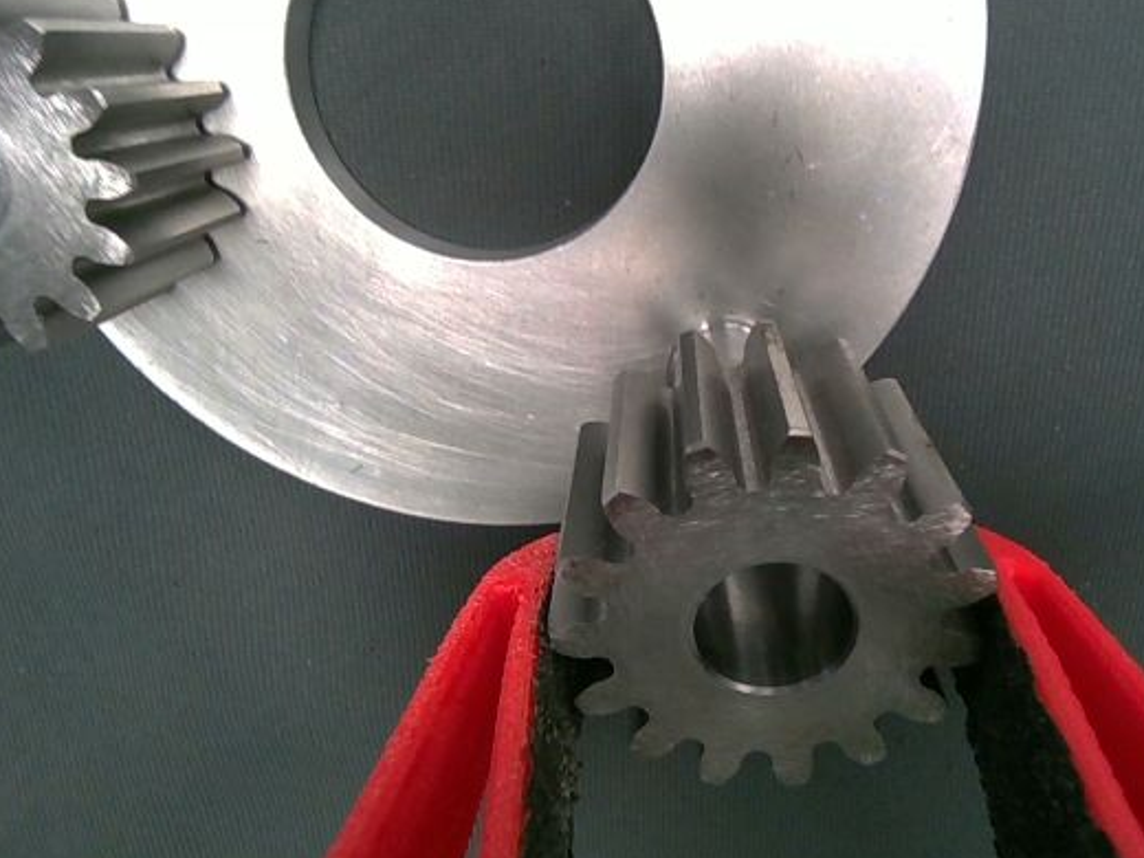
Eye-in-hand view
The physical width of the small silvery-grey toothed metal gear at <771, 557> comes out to 0.039 m.
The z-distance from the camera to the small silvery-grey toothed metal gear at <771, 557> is 0.075 m.
